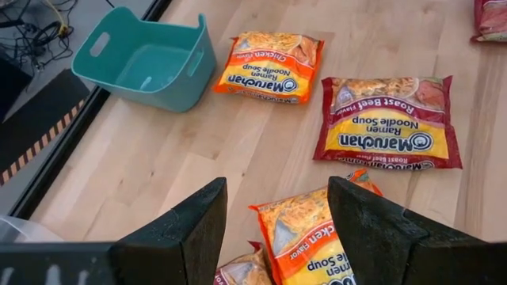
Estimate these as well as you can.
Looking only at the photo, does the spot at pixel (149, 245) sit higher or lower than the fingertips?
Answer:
lower
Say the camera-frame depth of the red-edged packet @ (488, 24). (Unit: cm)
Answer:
about 31.4 cm
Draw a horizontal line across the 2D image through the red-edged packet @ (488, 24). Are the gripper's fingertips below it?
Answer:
yes
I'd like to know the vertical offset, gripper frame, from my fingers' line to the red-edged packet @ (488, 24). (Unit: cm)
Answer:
up 8.8 cm
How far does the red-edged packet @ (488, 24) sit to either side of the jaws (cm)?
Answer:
right 27.6 cm
